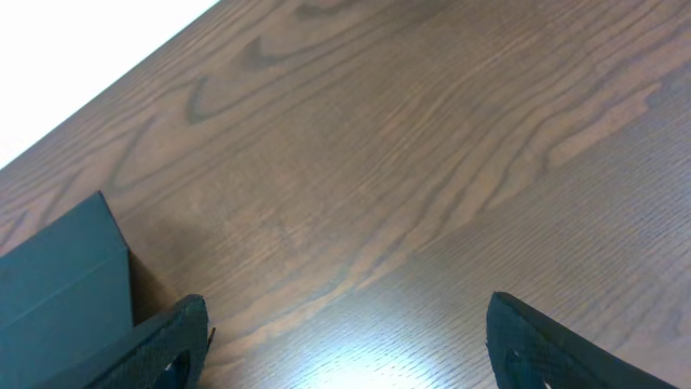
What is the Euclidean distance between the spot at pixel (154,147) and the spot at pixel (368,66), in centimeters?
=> roughly 25.7 cm
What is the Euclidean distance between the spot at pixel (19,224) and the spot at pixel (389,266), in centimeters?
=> roughly 44.9 cm
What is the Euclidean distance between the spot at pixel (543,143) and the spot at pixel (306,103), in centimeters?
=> roughly 23.9 cm
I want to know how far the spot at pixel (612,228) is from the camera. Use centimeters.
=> roughly 32.1 cm
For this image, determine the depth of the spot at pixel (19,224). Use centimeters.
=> roughly 42.5 cm
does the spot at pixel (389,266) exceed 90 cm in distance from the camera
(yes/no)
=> no
